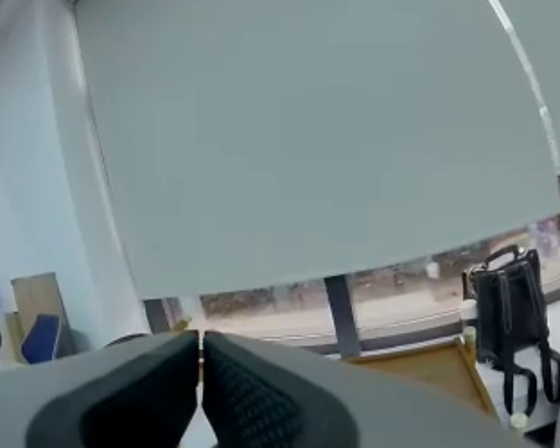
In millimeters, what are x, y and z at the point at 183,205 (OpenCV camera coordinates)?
(-382, -74, 1036)

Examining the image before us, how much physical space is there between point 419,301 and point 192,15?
1.542 m

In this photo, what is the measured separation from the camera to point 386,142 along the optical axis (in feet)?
2.774

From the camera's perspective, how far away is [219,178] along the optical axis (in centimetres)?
98.2

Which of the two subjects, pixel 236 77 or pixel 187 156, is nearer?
pixel 236 77

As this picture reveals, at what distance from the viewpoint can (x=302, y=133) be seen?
0.894 meters

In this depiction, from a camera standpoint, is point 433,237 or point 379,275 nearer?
point 433,237

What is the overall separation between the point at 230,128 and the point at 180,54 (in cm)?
40.3

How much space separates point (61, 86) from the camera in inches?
37.15

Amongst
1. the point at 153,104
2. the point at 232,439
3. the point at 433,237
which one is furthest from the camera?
the point at 153,104

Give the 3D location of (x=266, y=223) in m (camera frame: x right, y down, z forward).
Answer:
(-0.047, -0.003, 0.973)

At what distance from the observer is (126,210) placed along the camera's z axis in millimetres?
1111

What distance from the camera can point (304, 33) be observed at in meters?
0.828

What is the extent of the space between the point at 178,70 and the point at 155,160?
1.293 ft

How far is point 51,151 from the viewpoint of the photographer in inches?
36.90

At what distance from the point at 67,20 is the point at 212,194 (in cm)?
140.9

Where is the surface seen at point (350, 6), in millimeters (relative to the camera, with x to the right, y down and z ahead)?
(284, -721, 780)

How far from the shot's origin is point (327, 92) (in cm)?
85.3

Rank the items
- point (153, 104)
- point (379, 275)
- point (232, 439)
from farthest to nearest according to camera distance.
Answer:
1. point (379, 275)
2. point (153, 104)
3. point (232, 439)

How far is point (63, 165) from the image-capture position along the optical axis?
927mm

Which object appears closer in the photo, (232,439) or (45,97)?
(232,439)

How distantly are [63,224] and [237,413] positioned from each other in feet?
4.329

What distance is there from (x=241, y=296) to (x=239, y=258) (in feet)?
1.368
